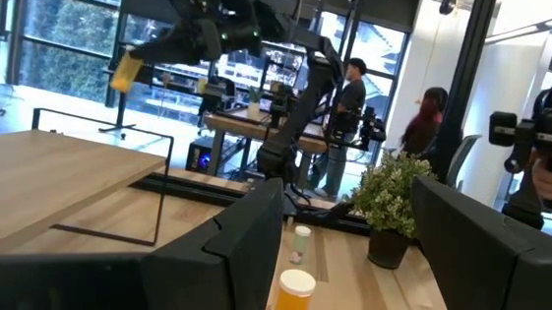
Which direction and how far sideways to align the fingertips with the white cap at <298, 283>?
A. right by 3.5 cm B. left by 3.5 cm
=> B
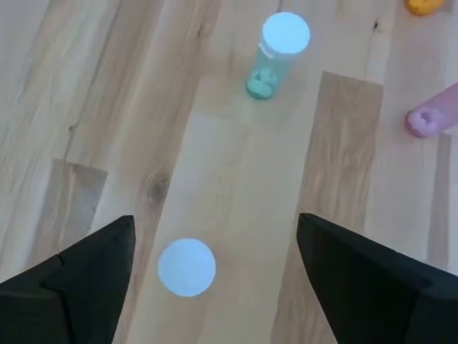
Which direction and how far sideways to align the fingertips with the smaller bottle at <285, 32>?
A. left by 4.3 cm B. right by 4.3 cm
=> B
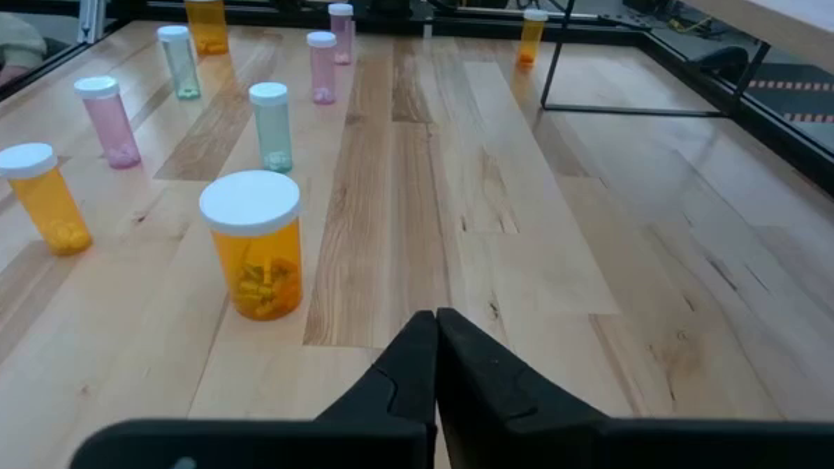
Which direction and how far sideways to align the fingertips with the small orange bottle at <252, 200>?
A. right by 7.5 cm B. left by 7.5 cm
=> B
